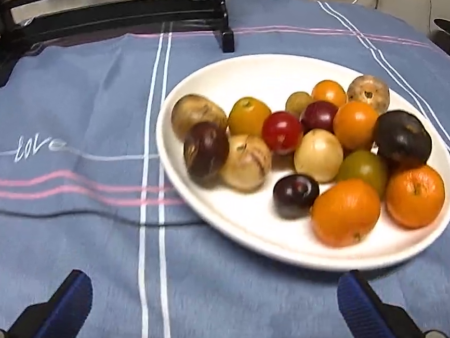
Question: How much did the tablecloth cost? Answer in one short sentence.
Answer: I can't tell its price from the photo.

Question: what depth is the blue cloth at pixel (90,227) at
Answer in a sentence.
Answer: The picture puts the blue cloth at pixel (90,227) at a depth of 20.7 centimetres.

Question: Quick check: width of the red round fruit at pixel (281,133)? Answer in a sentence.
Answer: The estimated width of the red round fruit at pixel (281,133) is 2.9 centimetres.

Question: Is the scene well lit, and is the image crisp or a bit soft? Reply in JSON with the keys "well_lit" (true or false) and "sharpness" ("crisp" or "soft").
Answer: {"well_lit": true, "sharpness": "soft"}

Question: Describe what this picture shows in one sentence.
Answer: A white plate of assorted round fruits in orange, red, tan, green and dark purple sits on a blue cloth with white and pink lines, with dark gripper fingers at the bottom edge.

